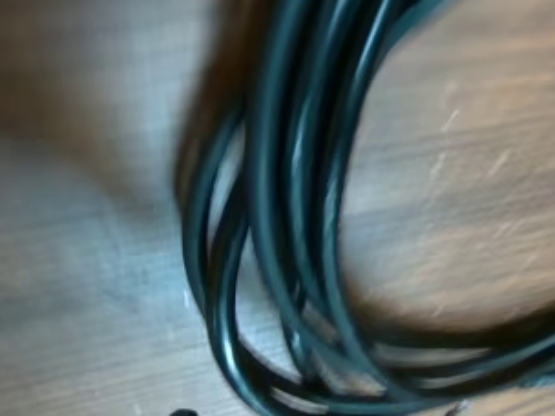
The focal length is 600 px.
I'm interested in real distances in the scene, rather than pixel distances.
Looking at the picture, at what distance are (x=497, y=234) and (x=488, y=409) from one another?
8.1cm

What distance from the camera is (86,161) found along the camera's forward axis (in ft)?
0.296

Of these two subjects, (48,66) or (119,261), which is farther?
(119,261)

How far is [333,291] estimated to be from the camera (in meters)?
0.109

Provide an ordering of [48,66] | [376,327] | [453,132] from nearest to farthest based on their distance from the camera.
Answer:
[48,66], [453,132], [376,327]

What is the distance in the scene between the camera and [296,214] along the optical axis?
0.314ft

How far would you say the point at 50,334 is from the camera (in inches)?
4.45

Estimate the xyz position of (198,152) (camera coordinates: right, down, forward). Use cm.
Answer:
(-1.2, -0.8, 9.3)

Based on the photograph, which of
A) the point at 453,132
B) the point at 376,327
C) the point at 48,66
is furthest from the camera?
the point at 376,327

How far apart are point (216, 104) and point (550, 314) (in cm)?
10.8

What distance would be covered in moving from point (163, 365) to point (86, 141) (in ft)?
0.189

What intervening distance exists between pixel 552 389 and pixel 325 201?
0.417ft

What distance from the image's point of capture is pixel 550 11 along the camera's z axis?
88mm

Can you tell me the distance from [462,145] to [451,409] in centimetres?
9.9

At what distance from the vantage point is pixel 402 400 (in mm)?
146

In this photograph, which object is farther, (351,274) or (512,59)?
(351,274)

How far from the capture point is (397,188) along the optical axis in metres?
0.107

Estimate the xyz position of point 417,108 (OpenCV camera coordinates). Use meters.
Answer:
(0.023, -0.016, 0.096)

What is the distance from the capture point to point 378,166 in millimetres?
102

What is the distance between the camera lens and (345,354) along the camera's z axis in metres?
0.127

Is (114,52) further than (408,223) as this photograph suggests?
No

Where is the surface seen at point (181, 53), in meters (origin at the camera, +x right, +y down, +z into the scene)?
(-0.013, -0.021, 0.082)

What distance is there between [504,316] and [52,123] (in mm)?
112
